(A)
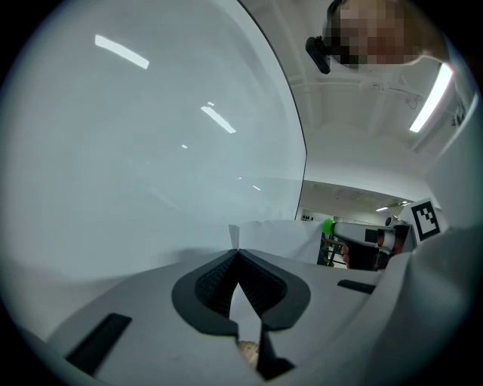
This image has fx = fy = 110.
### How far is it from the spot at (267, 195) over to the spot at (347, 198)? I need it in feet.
21.4

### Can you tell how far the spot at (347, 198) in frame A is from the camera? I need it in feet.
14.3

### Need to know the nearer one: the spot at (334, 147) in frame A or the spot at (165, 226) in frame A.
spot at (165, 226) in frame A

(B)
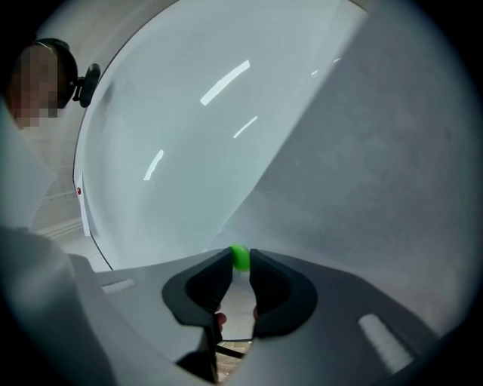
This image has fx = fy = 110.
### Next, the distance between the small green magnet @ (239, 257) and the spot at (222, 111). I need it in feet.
0.5

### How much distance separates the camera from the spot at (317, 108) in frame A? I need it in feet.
6.6

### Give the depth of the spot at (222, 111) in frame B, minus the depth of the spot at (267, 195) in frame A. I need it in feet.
-0.6

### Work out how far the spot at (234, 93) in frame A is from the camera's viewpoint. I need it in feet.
0.5

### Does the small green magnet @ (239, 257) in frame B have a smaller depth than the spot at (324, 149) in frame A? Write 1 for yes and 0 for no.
1

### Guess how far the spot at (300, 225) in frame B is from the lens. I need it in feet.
0.3

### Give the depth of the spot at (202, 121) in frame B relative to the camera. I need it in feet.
0.3

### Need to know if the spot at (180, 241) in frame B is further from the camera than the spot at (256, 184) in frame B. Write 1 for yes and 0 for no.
1

